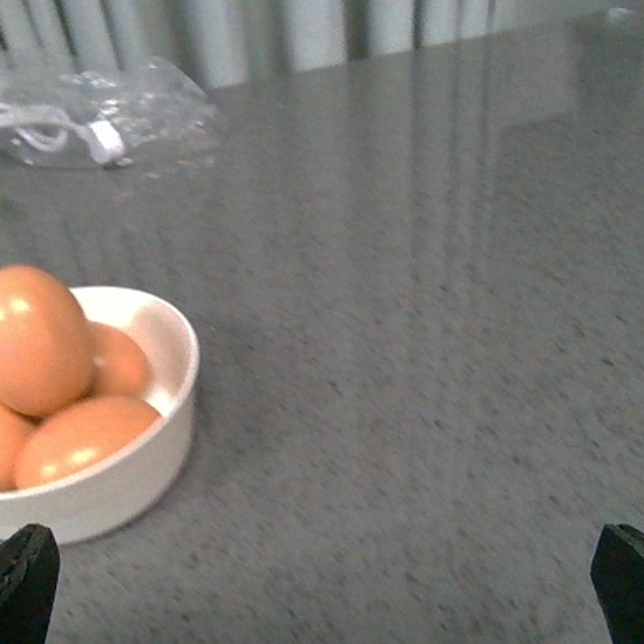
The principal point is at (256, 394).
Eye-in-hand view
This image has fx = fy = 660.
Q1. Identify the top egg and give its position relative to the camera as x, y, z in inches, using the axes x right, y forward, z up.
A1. (-3.1, 8.8, 0.9)

